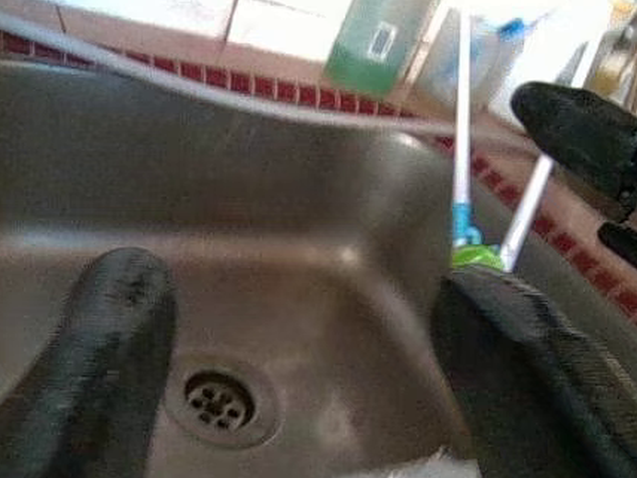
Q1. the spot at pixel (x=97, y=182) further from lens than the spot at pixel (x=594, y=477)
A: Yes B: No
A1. A

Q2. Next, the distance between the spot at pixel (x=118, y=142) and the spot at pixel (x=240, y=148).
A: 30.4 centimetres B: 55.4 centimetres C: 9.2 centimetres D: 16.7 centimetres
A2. C

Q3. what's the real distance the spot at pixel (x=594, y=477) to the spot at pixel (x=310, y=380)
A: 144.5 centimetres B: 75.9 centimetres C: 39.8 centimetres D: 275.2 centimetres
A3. C

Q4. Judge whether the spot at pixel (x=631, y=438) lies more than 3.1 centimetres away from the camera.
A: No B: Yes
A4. B

